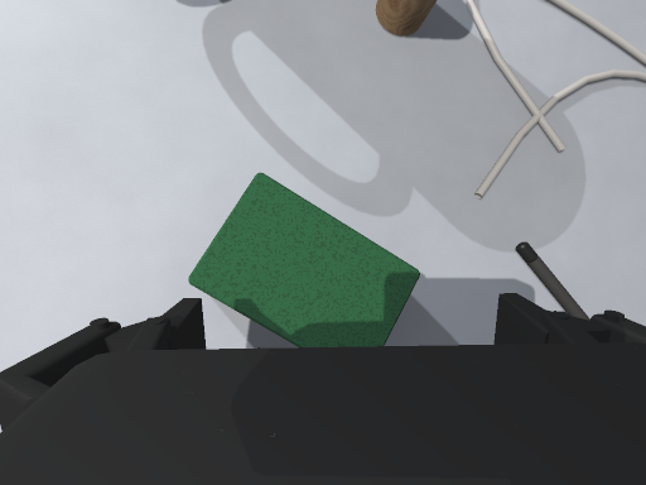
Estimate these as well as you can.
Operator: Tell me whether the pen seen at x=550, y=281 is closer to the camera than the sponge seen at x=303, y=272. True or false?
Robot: false
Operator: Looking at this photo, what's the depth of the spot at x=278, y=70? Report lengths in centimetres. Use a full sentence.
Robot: Along the camera's viewing axis, the spot at x=278, y=70 is 21.7 centimetres out.
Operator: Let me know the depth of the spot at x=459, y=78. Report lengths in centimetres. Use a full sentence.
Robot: Seen from the camera, the spot at x=459, y=78 lies at a depth of 23.9 centimetres.
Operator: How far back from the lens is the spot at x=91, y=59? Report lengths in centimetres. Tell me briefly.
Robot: The depth at the spot at x=91, y=59 is 19.9 centimetres.
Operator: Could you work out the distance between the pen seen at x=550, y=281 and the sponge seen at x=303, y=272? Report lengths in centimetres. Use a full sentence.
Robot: The direct distance between the pen seen at x=550, y=281 and the sponge seen at x=303, y=272 works out to 15.2 centimetres.
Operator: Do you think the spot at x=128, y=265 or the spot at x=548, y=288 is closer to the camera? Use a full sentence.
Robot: Between the spot at x=128, y=265 and the spot at x=548, y=288, the one closer to the camera is the spot at x=128, y=265.
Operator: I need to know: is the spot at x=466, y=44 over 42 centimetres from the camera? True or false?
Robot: false
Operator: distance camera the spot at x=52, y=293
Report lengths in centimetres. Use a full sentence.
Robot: The spot at x=52, y=293 lies at roughly 18.2 centimetres from the camera.
